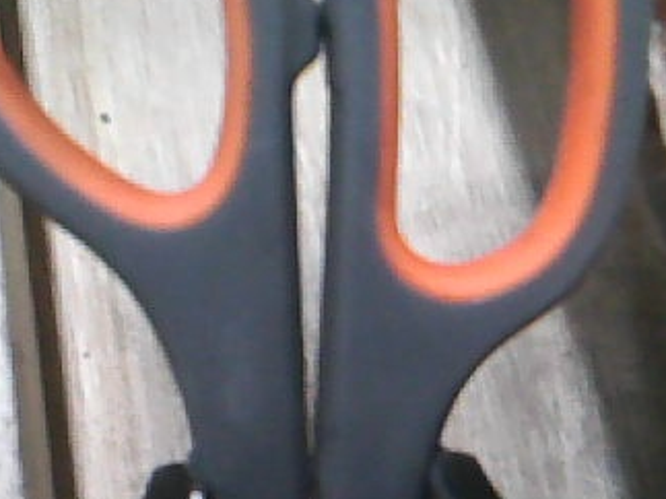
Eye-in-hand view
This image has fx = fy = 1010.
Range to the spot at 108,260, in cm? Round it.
9 cm
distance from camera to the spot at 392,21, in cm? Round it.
9 cm
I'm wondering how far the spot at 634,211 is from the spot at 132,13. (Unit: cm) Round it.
11 cm
